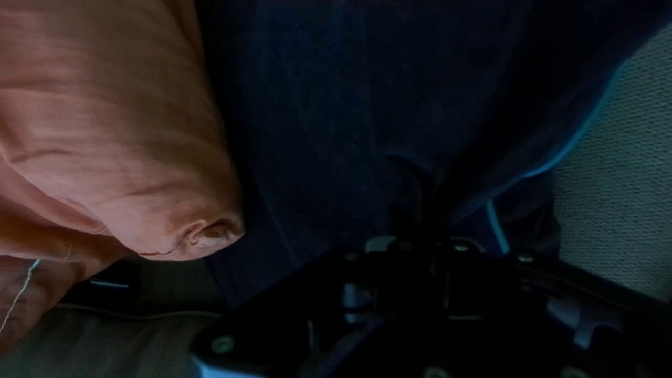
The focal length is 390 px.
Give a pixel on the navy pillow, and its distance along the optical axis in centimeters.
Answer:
(326, 131), 20.8 centimeters

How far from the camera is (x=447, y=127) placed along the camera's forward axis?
0.183m

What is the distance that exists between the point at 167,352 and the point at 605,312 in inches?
17.20

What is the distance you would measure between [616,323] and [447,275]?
1.71 inches

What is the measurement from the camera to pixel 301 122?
0.216 meters

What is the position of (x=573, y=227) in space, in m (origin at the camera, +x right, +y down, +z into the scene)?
(0.169, 0.027, 0.276)

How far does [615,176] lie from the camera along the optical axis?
26.2 cm

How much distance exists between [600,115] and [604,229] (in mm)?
79

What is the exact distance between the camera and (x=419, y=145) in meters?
0.183

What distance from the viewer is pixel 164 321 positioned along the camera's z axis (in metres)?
0.469

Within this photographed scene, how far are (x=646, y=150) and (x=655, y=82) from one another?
0.043 meters

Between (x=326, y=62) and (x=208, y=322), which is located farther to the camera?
(x=208, y=322)

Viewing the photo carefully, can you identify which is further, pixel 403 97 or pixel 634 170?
pixel 634 170

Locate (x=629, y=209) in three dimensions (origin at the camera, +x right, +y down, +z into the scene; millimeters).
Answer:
(198, 13, 262)

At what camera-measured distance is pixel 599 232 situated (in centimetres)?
27.2

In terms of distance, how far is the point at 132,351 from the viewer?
42.6 centimetres

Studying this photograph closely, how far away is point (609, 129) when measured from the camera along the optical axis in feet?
0.854

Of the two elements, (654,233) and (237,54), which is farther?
(654,233)
